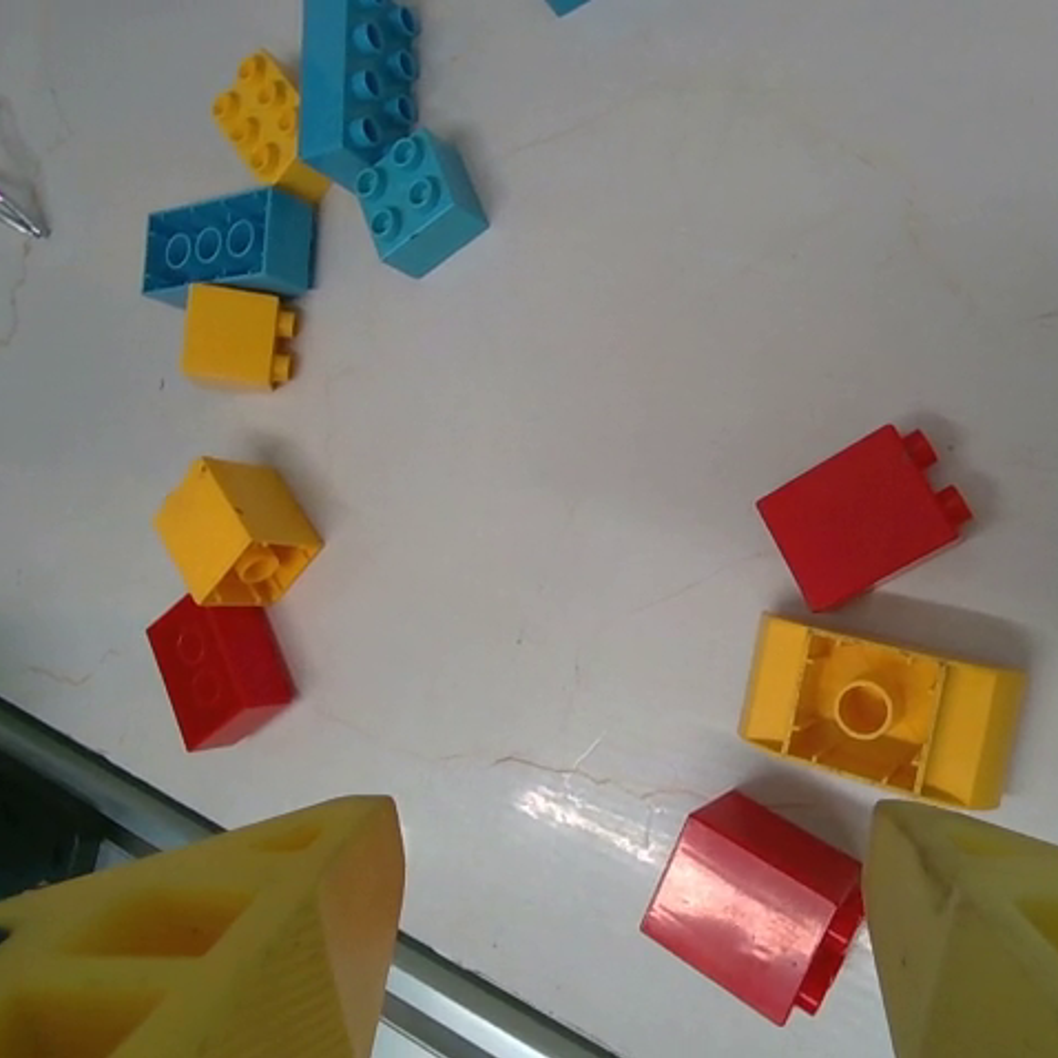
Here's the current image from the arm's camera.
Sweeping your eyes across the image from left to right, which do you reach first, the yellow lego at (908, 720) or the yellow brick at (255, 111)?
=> The yellow brick
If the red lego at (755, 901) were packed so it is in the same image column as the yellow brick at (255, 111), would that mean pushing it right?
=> No
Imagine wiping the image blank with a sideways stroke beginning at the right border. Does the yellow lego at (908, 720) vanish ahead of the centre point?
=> Yes
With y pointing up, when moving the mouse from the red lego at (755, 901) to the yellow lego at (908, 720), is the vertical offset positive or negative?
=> Positive
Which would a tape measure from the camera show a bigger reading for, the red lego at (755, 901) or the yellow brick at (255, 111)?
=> The yellow brick
